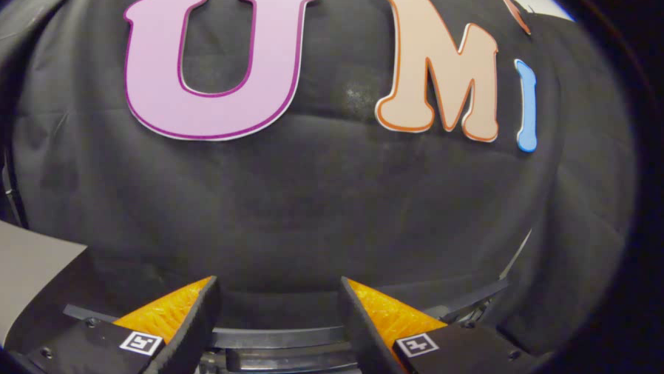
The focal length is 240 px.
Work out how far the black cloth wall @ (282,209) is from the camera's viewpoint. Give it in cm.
36 cm
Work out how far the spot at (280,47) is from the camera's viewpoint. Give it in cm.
25 cm
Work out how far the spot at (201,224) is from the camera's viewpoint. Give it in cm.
35 cm
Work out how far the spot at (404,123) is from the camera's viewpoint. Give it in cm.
32 cm
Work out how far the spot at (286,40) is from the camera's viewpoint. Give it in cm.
25 cm
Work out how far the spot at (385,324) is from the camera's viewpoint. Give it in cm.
9 cm
